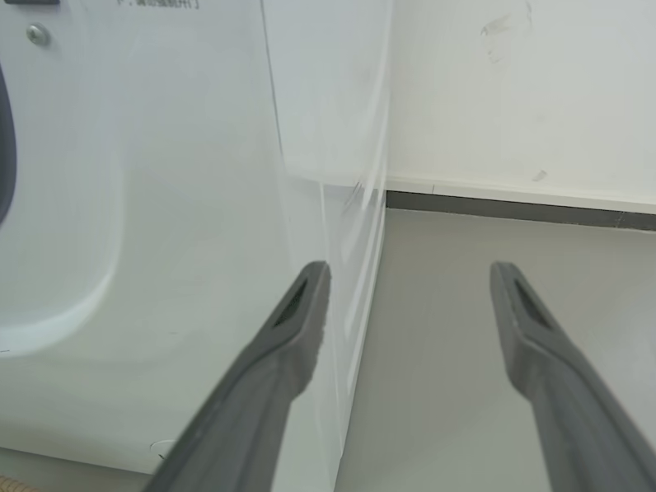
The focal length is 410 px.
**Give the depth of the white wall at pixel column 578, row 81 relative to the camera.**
62.3 cm

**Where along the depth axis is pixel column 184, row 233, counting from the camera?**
21.3 cm

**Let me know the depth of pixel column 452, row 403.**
51.9 cm

